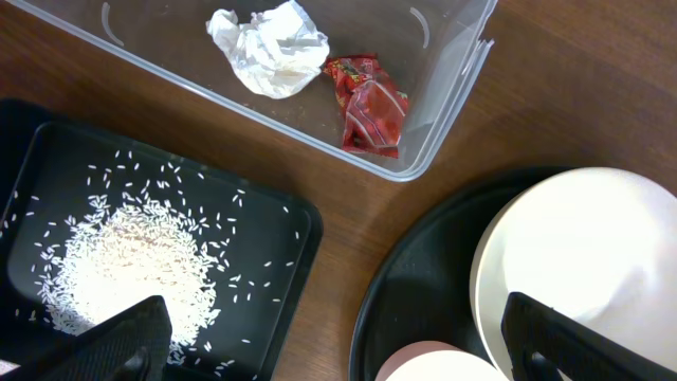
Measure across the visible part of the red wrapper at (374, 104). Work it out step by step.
Real size ≈ 5.2 cm
Opposite edges: (342, 113), (406, 97)
Size in pixels = √((406 − 342)² + (113 − 97)²) = 66 px
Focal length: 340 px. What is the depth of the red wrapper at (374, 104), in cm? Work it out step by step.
Depth = focal length × real size / size in pixels = 340 × 5.2 / 66 = 26.8 cm
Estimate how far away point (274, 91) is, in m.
0.286
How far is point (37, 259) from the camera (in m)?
0.289
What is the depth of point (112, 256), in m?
0.294
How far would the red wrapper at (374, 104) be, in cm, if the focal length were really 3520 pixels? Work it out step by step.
Depth = focal length × real size / size in pixels = 3520 × 5.2 / 66 = 277.3 cm
